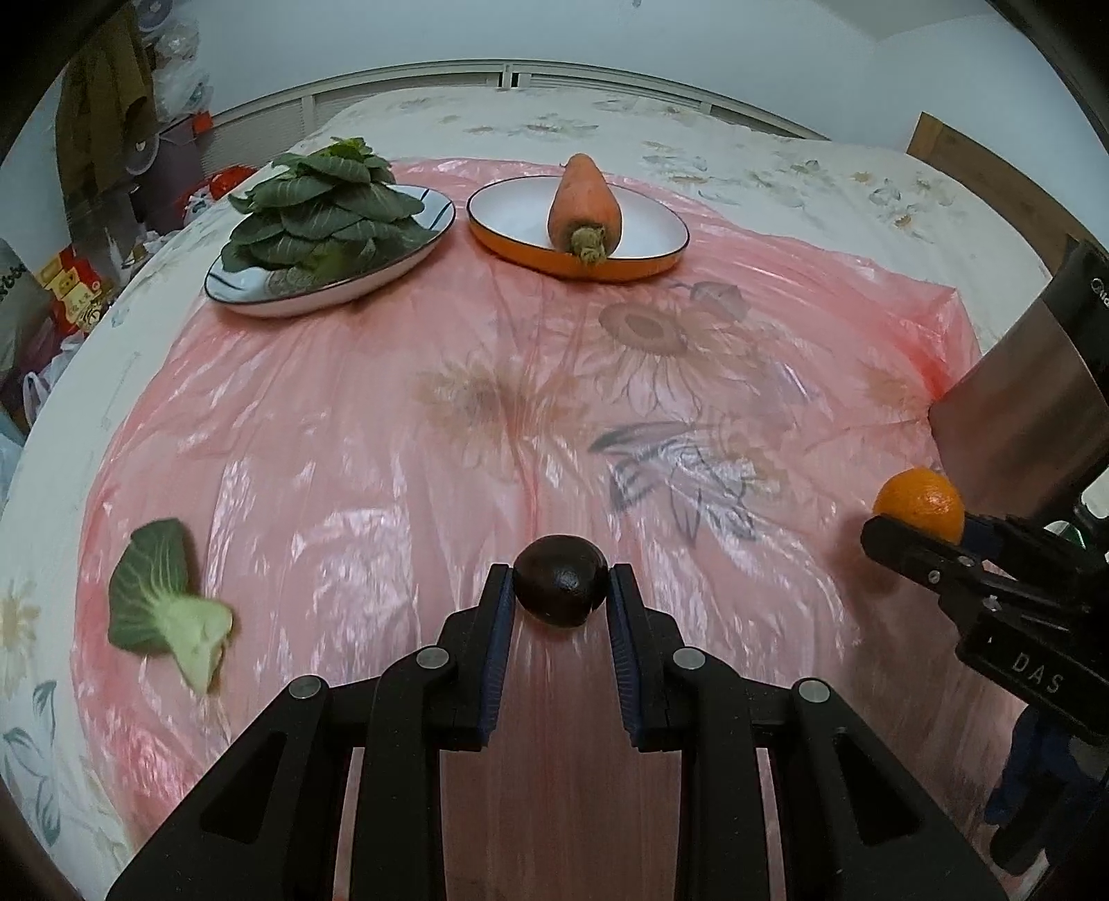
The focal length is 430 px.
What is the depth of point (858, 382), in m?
0.23
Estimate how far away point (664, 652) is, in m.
0.08
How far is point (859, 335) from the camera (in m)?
0.27
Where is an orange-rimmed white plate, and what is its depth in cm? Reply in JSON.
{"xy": [510, 211], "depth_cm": 28.2}
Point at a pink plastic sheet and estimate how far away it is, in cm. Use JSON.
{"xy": [714, 421], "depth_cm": 19.5}
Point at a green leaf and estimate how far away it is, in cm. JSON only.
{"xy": [375, 202], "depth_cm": 19.6}
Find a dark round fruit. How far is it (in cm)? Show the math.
Pixel: (560, 576)
Endpoints: (524, 549), (596, 607)
Apparent span = √((596 - 524)² + (607 - 549)²) = 92 px
Actual span ≈ 2.5 cm
Depth = focal length × actual span / apparent span = 430 × 2.5 / 92 = 11.7 cm
